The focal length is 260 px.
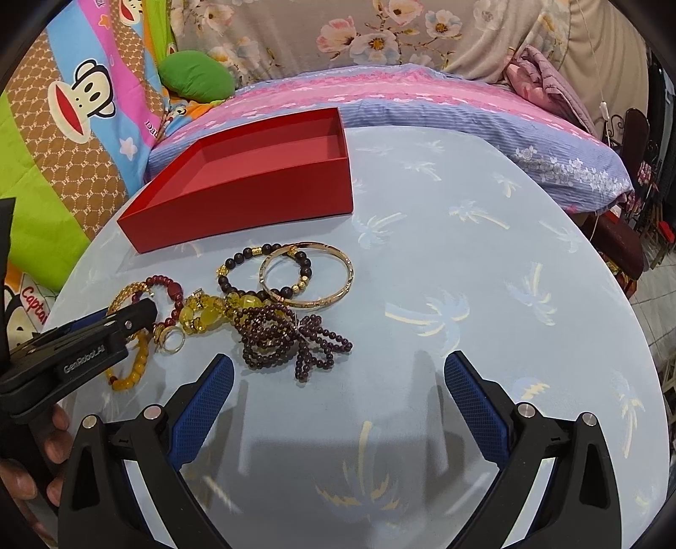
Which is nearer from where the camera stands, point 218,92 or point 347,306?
point 347,306

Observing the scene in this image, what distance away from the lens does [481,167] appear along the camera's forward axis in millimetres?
260

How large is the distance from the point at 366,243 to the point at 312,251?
41 mm

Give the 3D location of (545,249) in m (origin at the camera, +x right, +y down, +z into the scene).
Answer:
(0.170, -0.029, 0.166)

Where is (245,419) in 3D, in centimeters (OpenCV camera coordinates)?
(-4.9, 7.1, 11.8)

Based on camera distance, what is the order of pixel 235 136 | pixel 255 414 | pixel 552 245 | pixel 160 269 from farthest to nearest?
pixel 235 136 > pixel 160 269 > pixel 552 245 > pixel 255 414

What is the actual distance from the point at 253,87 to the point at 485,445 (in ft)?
4.253

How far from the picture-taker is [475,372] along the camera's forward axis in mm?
89

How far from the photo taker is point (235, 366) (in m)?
0.138

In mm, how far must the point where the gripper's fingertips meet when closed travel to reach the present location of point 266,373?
43

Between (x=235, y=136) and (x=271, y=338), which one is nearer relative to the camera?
(x=271, y=338)

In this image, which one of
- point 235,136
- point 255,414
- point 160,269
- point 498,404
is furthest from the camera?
point 235,136

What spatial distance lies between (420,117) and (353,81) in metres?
0.481

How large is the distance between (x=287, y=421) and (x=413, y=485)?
6.9 cm

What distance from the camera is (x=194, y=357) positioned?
0.145 metres

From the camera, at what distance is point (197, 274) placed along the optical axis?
0.632 feet

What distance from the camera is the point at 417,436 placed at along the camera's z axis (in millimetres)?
104

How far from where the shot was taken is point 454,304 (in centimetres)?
14.7

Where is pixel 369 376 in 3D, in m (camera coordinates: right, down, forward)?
(0.015, 0.047, 0.127)

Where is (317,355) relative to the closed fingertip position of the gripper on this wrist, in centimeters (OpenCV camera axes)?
(-1.3, 0.2, 0.9)

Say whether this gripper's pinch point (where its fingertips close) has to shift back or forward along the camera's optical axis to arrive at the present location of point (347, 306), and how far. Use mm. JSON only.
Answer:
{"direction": "forward", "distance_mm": 27}

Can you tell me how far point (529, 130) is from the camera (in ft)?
1.181

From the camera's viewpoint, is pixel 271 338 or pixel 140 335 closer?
pixel 271 338

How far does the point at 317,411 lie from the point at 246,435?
0.132 feet

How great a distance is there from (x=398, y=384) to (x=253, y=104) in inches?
28.45

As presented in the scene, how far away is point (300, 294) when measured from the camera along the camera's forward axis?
16.8cm

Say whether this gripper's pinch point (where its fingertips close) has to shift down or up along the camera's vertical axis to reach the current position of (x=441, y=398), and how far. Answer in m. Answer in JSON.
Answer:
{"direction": "down", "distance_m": 0.020}
